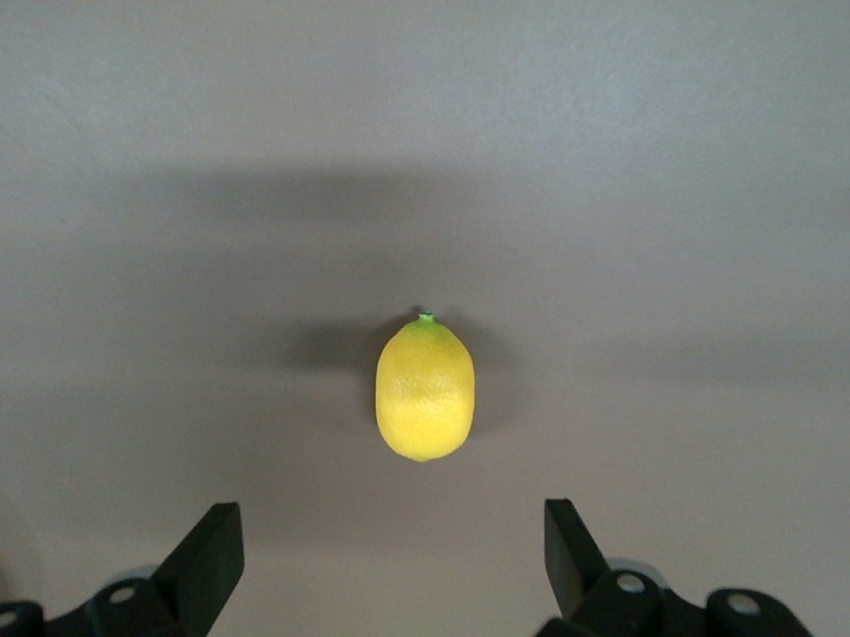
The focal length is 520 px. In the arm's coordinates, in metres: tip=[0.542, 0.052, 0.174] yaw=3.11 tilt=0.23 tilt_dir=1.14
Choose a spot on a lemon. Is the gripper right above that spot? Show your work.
Lemon: pixel (425, 389)
Going straight down, the gripper lands at: (429, 344)
Gap right in the image ~ -0.001 m
Gap up in the image ~ -0.020 m
Image right, in the arm's axes = (cos(yaw), sin(yaw)) = (cos(3.11), sin(3.11)) = (-1.000, 0.032)
Image up, in the arm's axes = (-sin(yaw), cos(yaw)) = (-0.032, -1.000)
Move = gap right * image right + gap up * image up = -0.001 * (-1.000, 0.032) + (-0.020) * (-0.032, -1.000) = (0.002, 0.020) m
Target = tip + move = (0.542, 0.052) + (0.002, 0.020) = (0.544, 0.072) m
Distance to move = sqrt(0.002**2 + 0.020**2) = 0.02010 m
Lined up (within 0.02 m)? 0.02010 >= 0.02, so no
